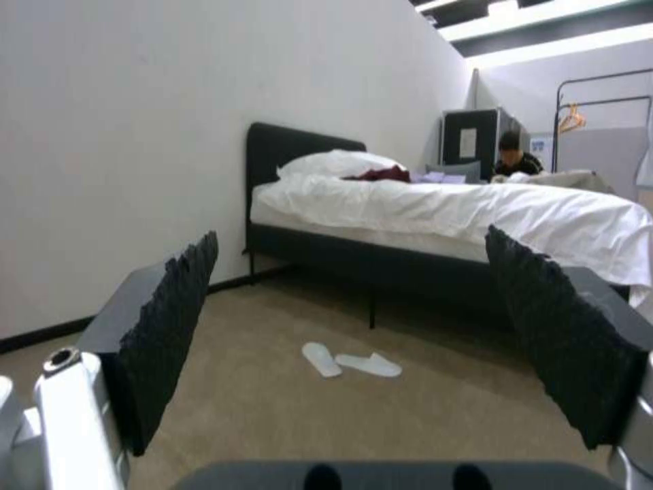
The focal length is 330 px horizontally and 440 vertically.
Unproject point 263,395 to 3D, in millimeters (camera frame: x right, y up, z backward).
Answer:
(-221, -386, -1140)

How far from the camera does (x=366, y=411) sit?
42.52 inches

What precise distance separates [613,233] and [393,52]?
9.529 ft

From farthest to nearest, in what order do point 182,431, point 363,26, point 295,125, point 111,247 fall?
1. point 363,26
2. point 295,125
3. point 111,247
4. point 182,431

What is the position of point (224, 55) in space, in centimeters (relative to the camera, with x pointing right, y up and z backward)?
(-61.0, 85.0, -195.8)

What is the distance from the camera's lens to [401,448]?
3.081 ft

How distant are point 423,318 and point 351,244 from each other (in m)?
0.503

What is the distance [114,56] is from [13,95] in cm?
40.2

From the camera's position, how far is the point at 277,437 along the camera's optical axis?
3.139ft

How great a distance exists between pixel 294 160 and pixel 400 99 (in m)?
1.866

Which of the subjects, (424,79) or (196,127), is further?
(424,79)

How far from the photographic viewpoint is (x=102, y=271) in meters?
1.551

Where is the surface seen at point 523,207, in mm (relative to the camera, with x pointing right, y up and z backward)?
(714, 107, -1204)

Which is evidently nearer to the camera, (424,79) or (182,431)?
(182,431)

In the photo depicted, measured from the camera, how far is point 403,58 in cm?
368.0

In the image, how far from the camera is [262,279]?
232.5 centimetres

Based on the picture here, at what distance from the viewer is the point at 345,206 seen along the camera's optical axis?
1667 mm

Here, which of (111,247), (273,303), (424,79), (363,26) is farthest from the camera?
(424,79)

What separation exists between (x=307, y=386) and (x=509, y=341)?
97.9cm

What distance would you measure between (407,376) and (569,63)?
543.8 centimetres

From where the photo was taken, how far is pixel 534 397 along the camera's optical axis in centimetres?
116.1

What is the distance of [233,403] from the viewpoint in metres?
1.097
